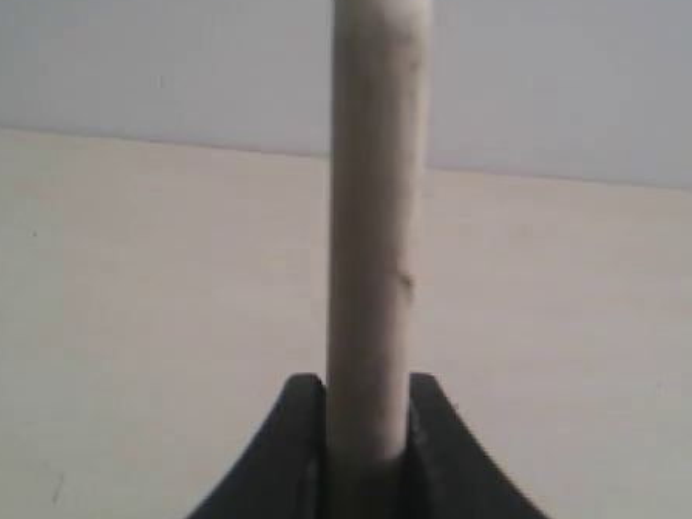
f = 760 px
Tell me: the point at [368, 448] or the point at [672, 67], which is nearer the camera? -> the point at [368, 448]
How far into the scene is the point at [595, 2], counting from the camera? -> 0.483 meters
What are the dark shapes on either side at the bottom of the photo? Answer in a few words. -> The gripper's fingers
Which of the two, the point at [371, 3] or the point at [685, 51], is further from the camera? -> the point at [685, 51]
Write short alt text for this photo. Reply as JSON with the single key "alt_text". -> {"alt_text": "A pale rod held upright between dark gripper fingers above a plain light surface"}
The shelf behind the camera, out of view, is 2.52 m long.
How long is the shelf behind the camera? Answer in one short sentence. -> The shelf behind the camera is 2.52 m long.
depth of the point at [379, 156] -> 0.077 meters
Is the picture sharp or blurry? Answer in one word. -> Blurry
